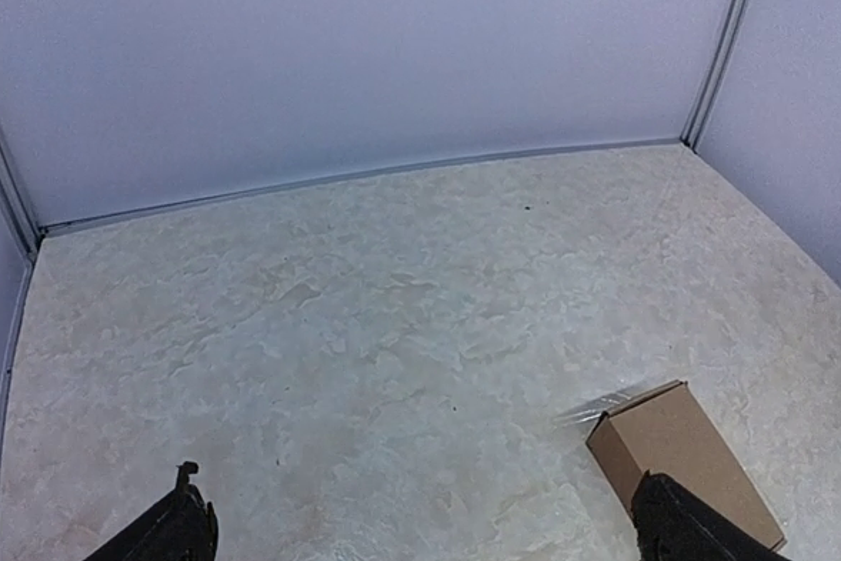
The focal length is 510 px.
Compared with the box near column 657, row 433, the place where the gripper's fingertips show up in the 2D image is lower.
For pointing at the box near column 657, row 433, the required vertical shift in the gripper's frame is down.
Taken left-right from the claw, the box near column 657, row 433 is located 19.8 centimetres right.
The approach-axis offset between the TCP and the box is 20.4 centimetres.
